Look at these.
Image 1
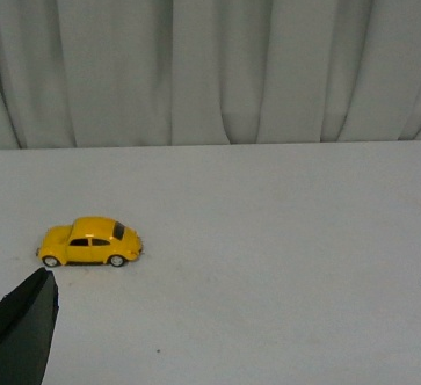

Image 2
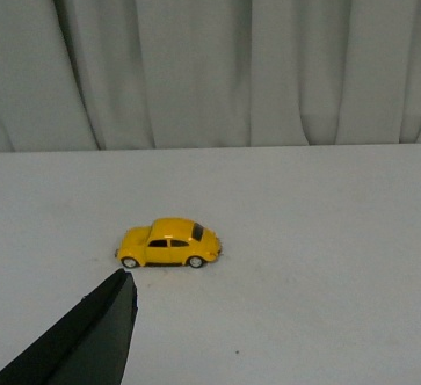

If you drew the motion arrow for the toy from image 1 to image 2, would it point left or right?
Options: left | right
right
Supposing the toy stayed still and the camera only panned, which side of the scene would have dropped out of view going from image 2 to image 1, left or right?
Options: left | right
left
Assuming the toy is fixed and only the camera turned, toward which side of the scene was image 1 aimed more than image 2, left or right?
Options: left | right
right
